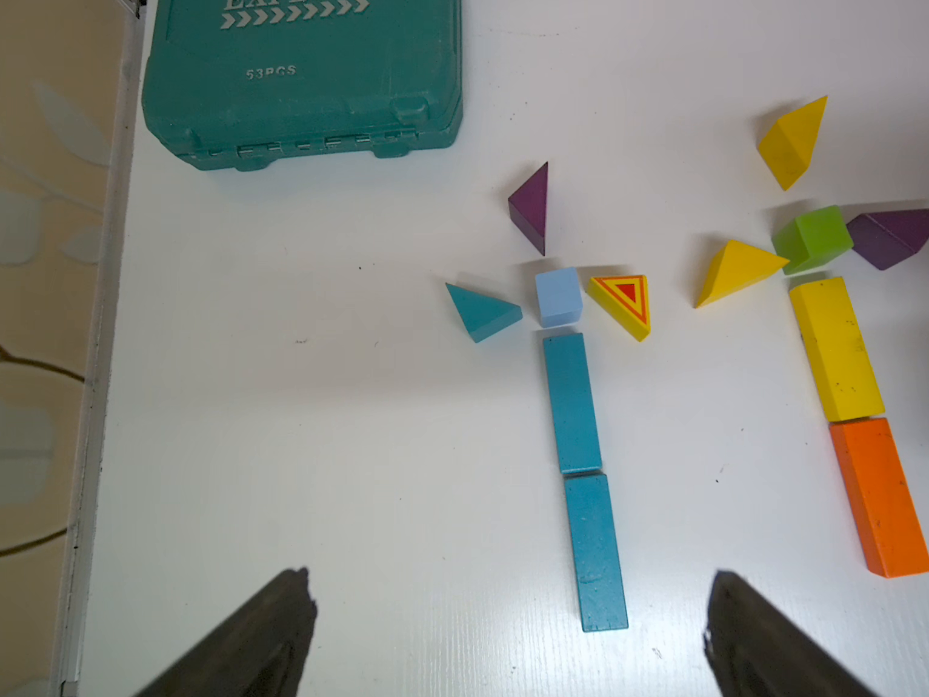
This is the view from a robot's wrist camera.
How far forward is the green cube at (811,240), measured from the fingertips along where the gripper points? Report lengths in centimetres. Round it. 21 cm.
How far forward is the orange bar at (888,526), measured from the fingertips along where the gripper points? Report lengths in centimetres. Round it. 12 cm.
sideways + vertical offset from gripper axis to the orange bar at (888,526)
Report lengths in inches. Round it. Right: 9 in, down: 4 in.
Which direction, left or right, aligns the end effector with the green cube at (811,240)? Right.
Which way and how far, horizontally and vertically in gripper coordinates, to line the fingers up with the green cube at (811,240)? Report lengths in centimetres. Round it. Right: 20 cm, up: 3 cm.
